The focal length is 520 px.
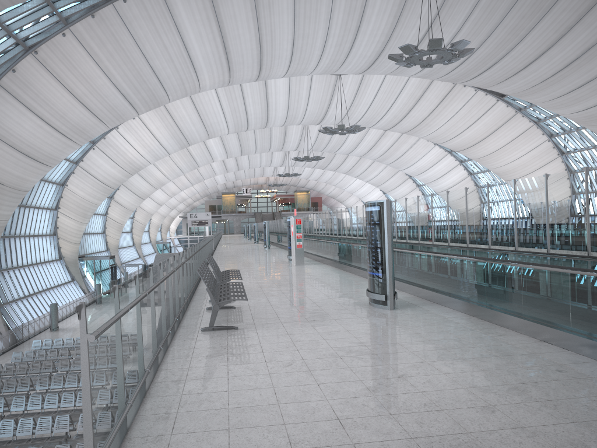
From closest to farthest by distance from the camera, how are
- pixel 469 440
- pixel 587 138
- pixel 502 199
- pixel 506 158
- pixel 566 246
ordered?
pixel 469 440, pixel 566 246, pixel 502 199, pixel 587 138, pixel 506 158

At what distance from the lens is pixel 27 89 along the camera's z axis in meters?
25.8

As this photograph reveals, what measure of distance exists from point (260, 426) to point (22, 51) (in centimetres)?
2554

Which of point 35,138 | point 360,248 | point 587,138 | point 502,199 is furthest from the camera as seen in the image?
point 587,138

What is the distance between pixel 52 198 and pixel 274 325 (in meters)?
41.2

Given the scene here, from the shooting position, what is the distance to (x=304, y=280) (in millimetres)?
14096

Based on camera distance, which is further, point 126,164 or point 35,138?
point 126,164

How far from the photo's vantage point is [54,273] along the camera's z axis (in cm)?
4432

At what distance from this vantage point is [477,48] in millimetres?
31579

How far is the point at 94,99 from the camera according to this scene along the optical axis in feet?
93.1

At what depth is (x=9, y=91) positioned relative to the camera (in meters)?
25.4

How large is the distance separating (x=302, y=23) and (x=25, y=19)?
13610 mm

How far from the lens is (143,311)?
17.9 feet

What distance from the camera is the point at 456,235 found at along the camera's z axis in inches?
477

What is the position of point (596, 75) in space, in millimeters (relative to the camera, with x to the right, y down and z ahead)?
(18743, -9326, 32496)

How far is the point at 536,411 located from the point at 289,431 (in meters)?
1.90

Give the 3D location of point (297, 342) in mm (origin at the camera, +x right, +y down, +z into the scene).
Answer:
(-19, 1513, 6626)

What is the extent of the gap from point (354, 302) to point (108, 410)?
6507 millimetres

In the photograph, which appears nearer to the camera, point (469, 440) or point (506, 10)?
point (469, 440)

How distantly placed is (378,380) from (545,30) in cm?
3110

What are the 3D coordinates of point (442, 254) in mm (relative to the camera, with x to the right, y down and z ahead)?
(2556, 542, 9158)

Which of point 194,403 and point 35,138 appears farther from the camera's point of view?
point 35,138

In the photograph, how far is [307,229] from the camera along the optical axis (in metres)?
34.1
